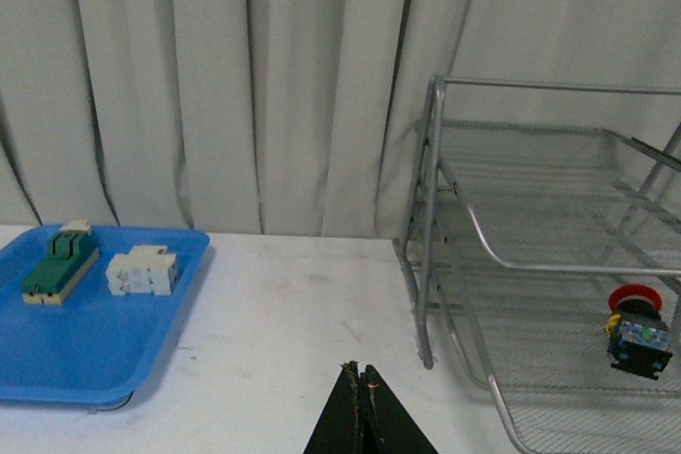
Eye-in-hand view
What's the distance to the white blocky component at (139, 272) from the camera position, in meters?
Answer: It's about 0.579 meters away.
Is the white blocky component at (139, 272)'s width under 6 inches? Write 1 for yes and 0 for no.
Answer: 1
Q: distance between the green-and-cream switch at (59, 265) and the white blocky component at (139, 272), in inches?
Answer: Straight line: 4.3 inches.
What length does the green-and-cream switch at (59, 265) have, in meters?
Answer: It's 0.123 meters long.
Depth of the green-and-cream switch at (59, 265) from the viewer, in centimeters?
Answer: 59.6 centimeters, roughly.
